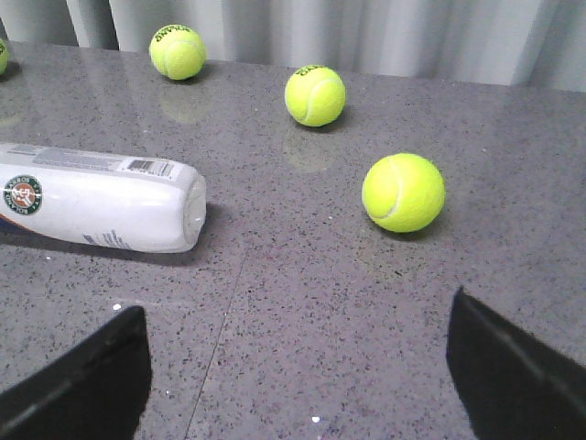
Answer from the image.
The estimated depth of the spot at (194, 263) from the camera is 360 millimeters.
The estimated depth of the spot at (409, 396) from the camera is 282 millimeters.
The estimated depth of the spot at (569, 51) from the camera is 609 millimeters.
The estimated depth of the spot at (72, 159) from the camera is 339 millimeters.
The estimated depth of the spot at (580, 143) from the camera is 511 millimeters.
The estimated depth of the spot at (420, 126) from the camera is 530 millimeters.
